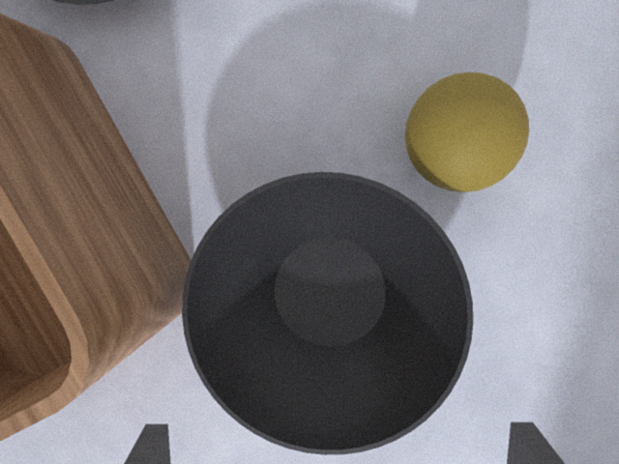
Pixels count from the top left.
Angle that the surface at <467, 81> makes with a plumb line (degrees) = 39°
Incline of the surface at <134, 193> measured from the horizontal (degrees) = 90°
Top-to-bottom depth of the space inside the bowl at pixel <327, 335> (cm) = 5.7 centimetres
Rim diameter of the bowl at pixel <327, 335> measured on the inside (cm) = 15.6 centimetres
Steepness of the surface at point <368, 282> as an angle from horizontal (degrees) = 0°
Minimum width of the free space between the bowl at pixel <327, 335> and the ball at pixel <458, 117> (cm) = 2.1 centimetres
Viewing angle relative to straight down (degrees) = 9°
